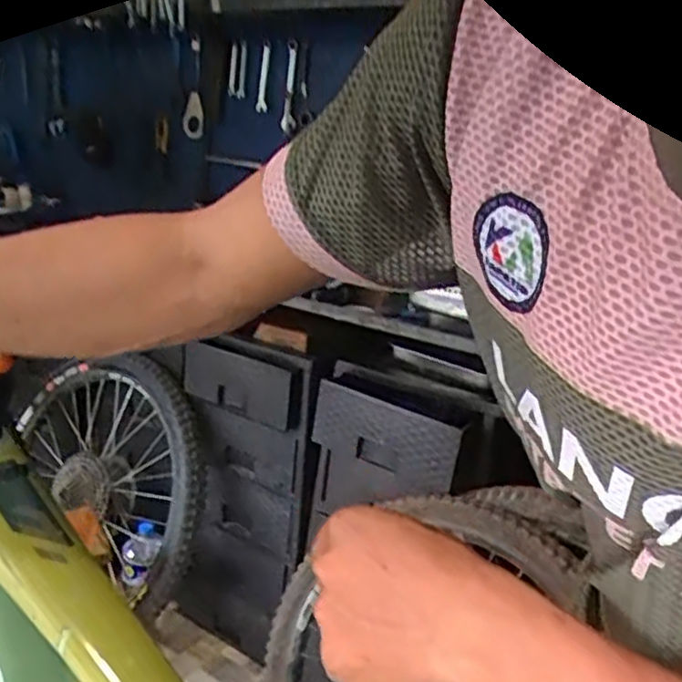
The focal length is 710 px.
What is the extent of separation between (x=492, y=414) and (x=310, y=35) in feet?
3.310

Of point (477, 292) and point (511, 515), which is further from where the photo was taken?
point (511, 515)

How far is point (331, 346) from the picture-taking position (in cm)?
137.3

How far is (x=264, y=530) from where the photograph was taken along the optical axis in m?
1.555

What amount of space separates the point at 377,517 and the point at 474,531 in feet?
2.559

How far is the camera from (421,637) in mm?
322

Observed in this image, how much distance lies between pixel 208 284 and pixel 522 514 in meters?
0.814

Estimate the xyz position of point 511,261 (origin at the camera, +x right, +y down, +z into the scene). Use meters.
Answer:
(0.067, -0.031, 0.278)

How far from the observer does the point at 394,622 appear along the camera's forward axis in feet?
1.094

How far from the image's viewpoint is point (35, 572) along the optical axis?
1.608 feet

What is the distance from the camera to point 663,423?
23.5cm

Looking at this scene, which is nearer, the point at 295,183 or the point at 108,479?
the point at 295,183

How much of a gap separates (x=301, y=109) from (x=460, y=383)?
0.816m

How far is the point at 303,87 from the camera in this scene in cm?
169.2

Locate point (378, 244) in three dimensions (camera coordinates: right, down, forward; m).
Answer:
(0.019, -0.048, 0.355)

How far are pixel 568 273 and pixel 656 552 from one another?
0.379 feet

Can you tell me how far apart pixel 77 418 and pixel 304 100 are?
0.941 metres

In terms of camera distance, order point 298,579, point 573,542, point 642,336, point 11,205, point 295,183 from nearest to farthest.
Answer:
point 642,336 → point 295,183 → point 573,542 → point 298,579 → point 11,205

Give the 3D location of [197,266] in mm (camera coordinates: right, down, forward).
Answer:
(-87, -45, 428)

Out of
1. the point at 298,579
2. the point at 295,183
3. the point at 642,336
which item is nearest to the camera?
the point at 642,336

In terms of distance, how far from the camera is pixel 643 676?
0.932 feet

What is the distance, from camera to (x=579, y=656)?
0.962 ft

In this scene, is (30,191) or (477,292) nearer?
(477,292)
